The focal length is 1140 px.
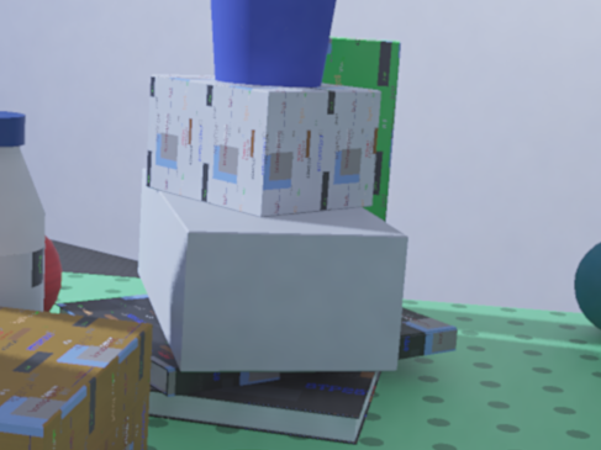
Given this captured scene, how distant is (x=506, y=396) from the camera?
623 millimetres

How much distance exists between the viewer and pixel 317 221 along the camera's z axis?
56.9 centimetres

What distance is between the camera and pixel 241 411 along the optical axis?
0.54 meters

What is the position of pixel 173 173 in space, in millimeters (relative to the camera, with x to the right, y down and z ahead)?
(-69, -28, 616)

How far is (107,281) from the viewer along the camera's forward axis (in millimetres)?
807

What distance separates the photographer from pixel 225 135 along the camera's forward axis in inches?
22.92

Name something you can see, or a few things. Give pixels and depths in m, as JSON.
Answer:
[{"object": "box", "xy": [262, 144], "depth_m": 0.562}]

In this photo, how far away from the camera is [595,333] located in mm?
764

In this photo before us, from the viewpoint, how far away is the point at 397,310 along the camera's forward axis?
0.56 meters

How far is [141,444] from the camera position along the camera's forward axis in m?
0.48
